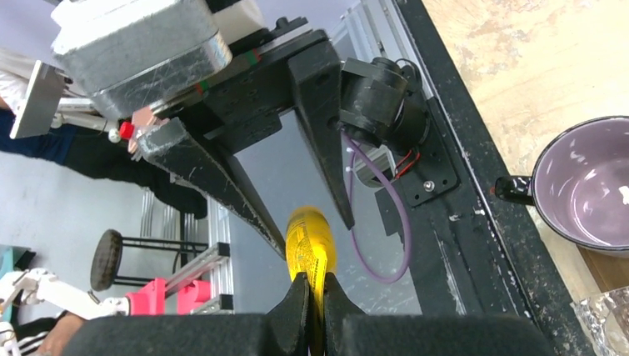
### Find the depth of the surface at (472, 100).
44.0cm.

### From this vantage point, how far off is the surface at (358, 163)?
53.8cm.

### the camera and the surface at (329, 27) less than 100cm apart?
Yes.

